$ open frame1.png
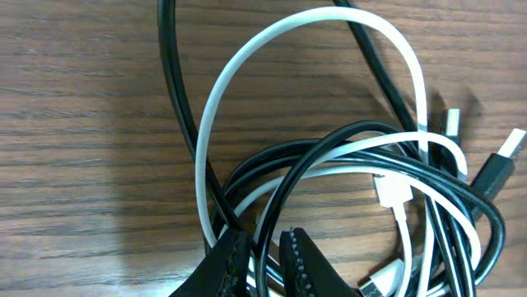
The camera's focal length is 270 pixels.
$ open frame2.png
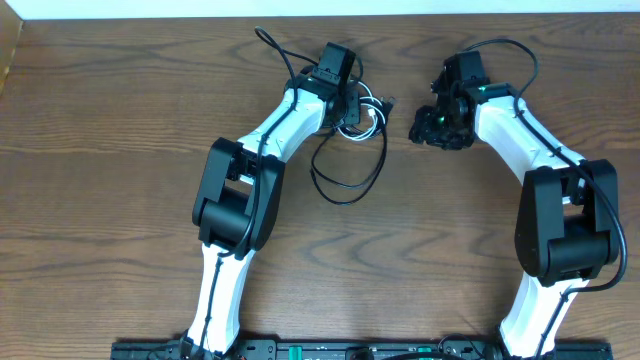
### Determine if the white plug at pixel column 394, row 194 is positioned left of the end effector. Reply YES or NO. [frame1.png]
NO

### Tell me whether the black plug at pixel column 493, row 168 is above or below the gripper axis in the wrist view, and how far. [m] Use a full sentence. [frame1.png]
In the wrist camera image, the vertical offset of the black plug at pixel column 493, row 168 from the gripper's pointing line is 0.013 meters up.

